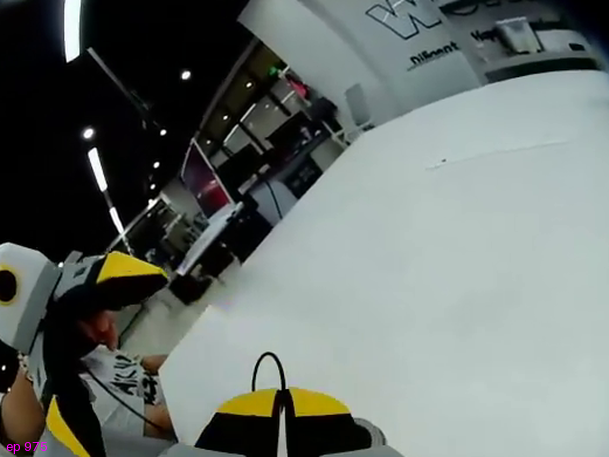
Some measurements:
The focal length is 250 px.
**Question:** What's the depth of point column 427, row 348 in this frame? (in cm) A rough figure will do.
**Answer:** 16 centimetres.

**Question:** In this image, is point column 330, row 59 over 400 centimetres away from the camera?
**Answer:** No.

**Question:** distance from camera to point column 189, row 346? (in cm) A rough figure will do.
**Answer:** 43 centimetres.

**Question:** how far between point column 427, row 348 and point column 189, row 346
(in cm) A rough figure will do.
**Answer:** 46 centimetres.

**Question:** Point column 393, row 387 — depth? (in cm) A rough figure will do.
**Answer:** 15 centimetres.

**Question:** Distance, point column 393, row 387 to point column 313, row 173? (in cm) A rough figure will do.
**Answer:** 230 centimetres.

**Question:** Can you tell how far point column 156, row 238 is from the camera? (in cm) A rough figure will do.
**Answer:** 347 centimetres.

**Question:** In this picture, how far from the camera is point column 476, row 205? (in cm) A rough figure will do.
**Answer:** 25 centimetres.

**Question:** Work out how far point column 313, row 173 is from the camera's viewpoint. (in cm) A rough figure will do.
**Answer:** 235 centimetres.

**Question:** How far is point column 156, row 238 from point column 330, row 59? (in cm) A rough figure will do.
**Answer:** 350 centimetres.

